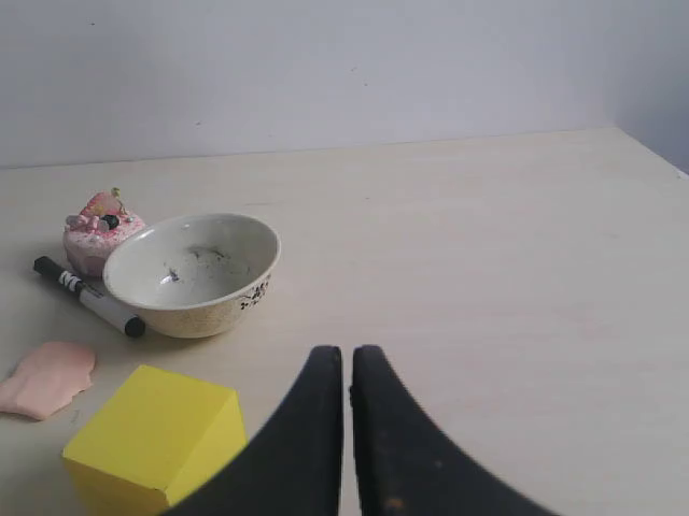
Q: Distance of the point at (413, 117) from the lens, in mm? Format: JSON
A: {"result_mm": 697}
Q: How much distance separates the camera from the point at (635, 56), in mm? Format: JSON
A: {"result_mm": 669}
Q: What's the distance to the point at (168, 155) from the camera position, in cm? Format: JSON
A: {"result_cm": 71}
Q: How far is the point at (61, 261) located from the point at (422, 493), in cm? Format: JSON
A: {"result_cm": 52}
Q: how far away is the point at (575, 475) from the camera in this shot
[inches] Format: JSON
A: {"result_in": 12}
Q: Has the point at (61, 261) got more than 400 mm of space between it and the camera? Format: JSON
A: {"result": true}
